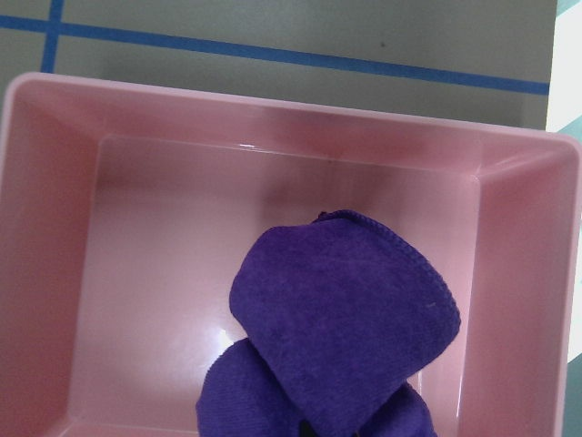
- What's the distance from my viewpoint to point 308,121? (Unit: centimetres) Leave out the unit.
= 24.7
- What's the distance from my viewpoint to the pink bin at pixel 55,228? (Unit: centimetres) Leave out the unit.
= 28.6
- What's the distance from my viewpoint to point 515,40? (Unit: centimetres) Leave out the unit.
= 34.3
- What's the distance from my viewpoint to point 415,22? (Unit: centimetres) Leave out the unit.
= 34.0
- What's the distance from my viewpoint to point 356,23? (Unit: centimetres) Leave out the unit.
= 33.8
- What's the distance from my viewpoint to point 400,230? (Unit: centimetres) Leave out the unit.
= 33.2
